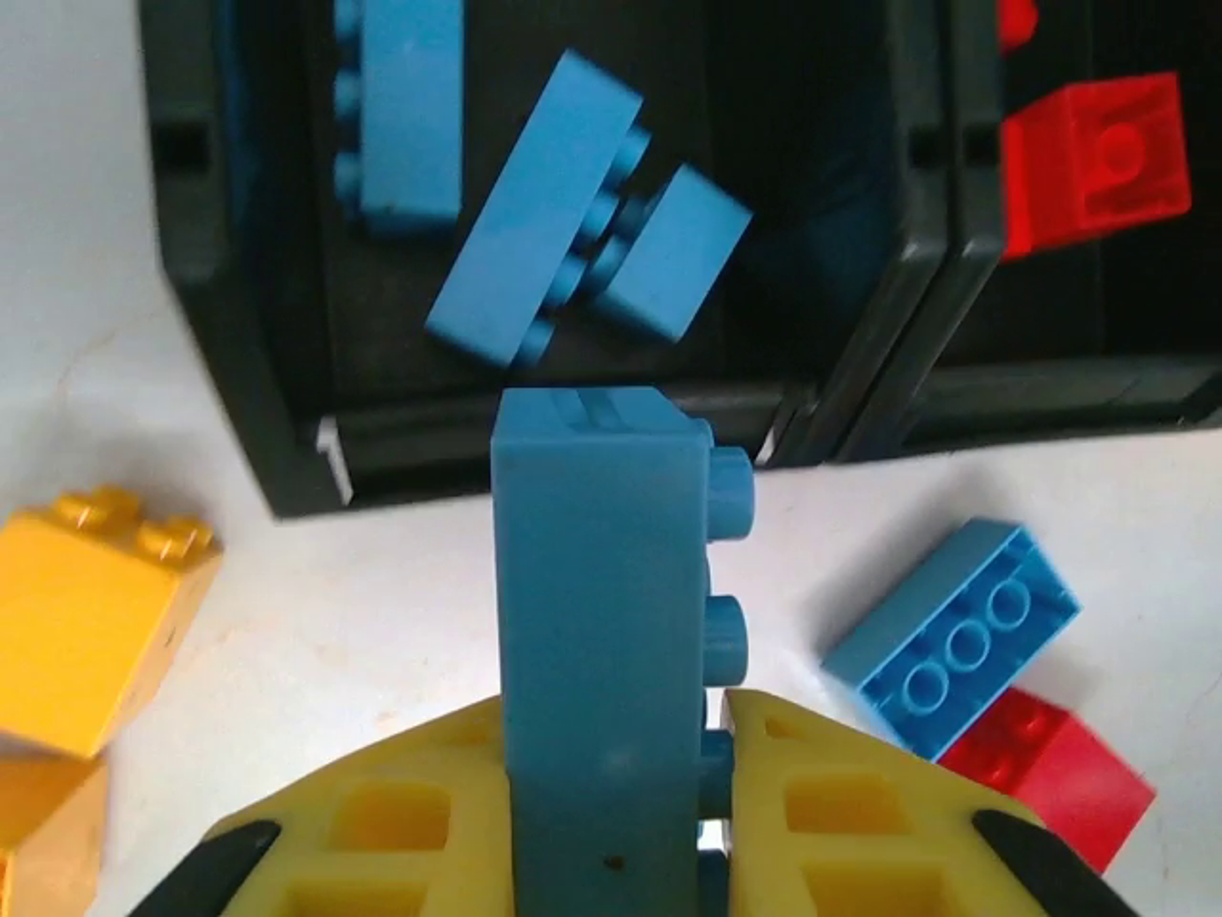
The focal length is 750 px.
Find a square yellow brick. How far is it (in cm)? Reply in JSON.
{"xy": [104, 587], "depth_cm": 14.0}
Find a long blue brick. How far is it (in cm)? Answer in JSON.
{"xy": [579, 148], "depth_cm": 15.5}
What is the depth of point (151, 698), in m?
0.171
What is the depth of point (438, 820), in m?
0.069
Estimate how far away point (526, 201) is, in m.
0.152
